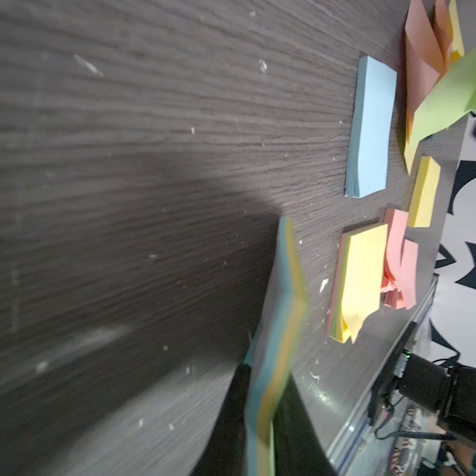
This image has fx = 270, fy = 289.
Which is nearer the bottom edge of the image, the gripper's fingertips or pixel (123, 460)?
Pixel (123, 460)

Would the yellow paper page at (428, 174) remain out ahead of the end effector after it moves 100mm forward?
Yes

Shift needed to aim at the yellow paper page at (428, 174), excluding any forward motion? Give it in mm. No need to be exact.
Right: 199mm; up: 2mm

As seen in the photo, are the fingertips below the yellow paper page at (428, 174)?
Yes

